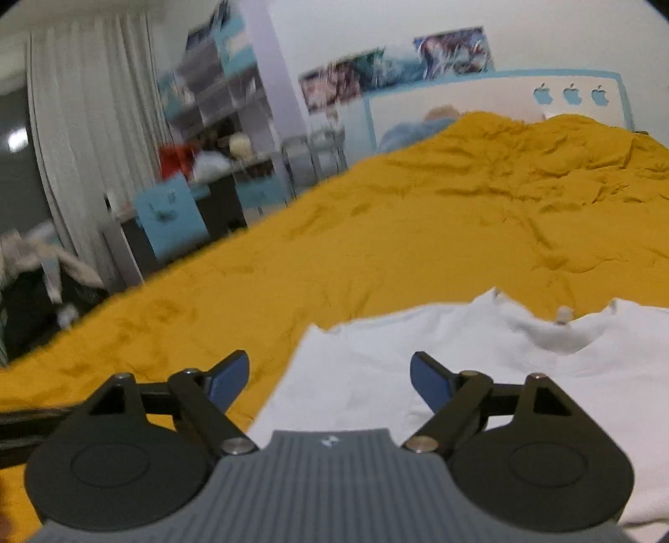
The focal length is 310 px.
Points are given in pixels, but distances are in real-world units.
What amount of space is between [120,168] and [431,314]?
2666 millimetres

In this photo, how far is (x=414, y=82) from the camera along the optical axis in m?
1.45

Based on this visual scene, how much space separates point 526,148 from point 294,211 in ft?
2.89

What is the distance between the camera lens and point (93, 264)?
1.87 metres

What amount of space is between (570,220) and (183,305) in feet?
2.48

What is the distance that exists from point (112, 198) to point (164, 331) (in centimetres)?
218.5

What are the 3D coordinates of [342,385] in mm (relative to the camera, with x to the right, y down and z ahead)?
(8, 95, 268)

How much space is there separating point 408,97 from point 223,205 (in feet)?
4.61

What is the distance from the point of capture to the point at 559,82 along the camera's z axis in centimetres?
98.4

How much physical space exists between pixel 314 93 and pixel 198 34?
1.21 metres

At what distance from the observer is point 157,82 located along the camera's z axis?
82.09 inches

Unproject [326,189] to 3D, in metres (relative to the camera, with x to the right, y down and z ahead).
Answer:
(-0.024, -0.301, 1.006)

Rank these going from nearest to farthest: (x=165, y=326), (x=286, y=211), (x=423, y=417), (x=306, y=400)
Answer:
1. (x=423, y=417)
2. (x=306, y=400)
3. (x=165, y=326)
4. (x=286, y=211)

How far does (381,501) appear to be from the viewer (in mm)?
43

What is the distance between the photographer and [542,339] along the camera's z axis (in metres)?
0.23

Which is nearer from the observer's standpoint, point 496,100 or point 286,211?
point 286,211

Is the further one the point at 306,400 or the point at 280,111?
the point at 280,111

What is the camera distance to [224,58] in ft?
5.50

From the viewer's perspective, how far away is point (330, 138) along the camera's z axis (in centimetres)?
171.1

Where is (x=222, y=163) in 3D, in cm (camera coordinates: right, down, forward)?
(-78.9, -82.0, 200.6)

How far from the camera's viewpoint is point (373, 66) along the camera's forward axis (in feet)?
4.98

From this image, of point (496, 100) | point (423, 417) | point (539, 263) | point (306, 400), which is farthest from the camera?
point (496, 100)

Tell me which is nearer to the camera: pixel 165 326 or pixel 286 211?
pixel 165 326
